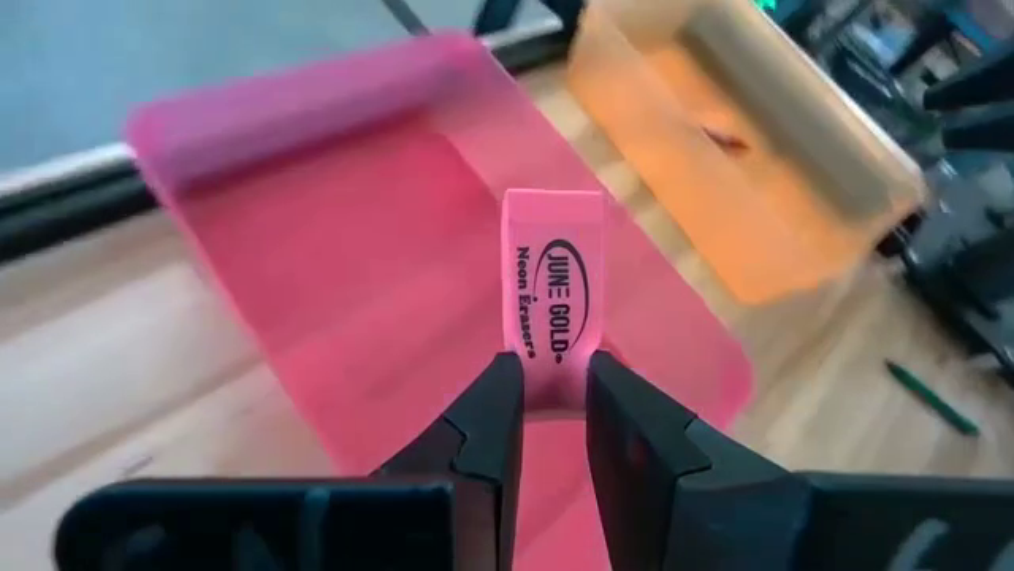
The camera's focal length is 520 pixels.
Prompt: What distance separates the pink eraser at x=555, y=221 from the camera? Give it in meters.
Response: The depth is 0.103 m.

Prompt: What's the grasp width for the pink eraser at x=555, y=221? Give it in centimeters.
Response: About 2.0 cm.

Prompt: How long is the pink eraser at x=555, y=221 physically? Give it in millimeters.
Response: Probably 43 mm.

